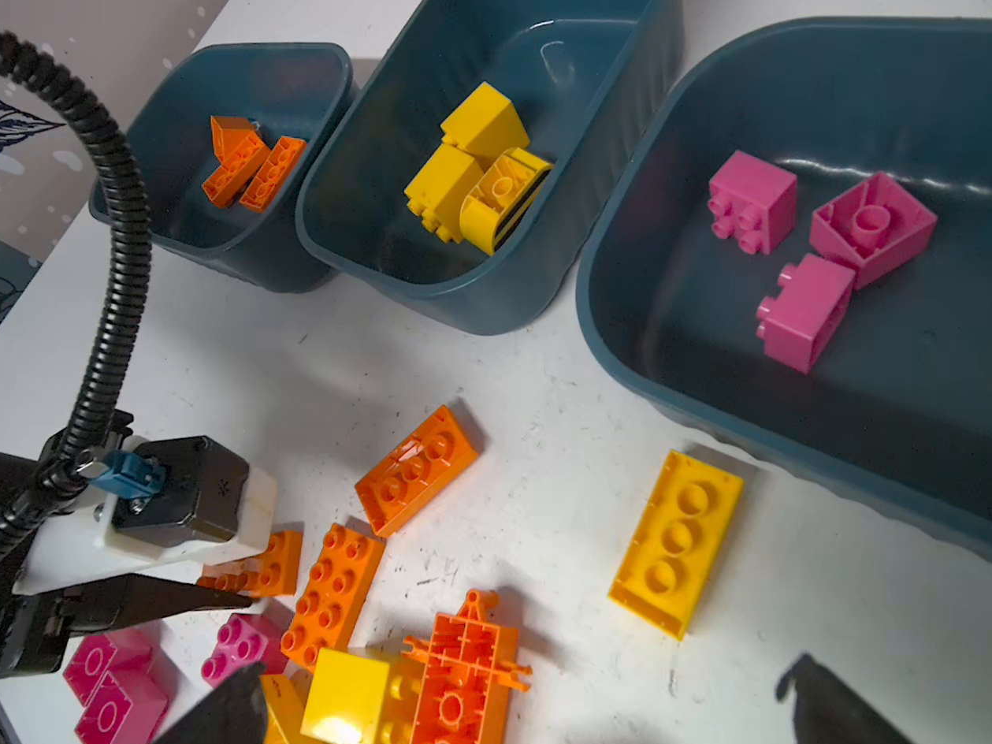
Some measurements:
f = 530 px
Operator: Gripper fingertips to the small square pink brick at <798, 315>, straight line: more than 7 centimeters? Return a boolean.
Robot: True
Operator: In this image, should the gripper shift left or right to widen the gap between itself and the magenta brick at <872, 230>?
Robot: Left
